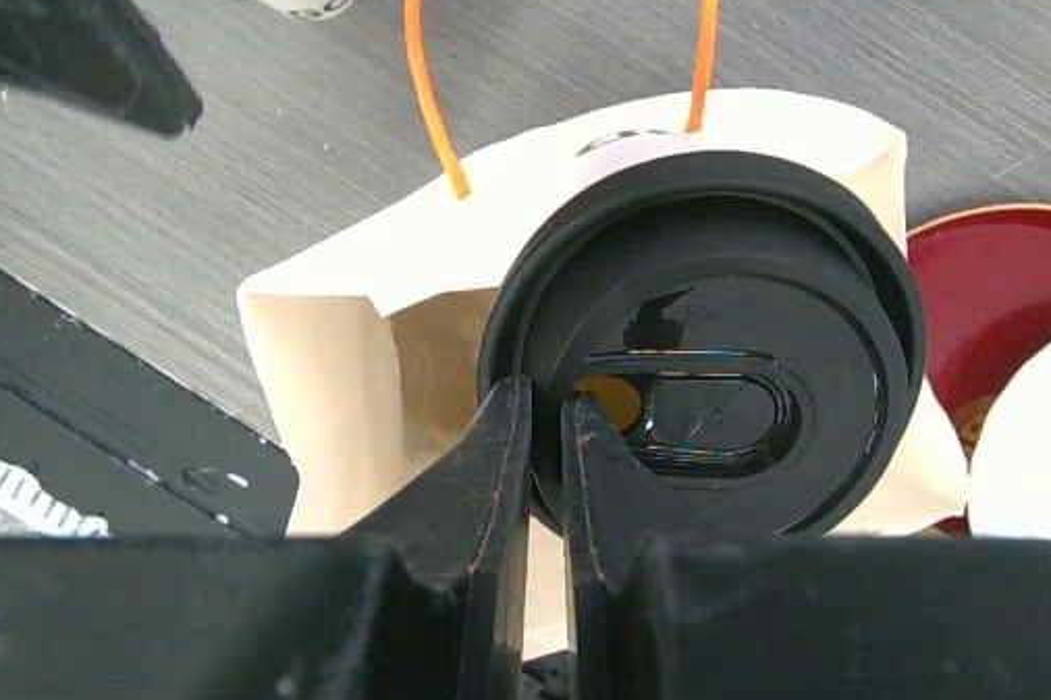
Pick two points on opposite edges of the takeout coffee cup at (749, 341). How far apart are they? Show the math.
True size: about 7.9 cm
Edges: (484, 333), (924, 347)
Size in pixels = sqrt((924 - 484)^2 + (347 - 333)^2) = 440 px
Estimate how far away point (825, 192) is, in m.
0.13
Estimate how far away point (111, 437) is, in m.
0.50
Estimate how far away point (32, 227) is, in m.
0.49
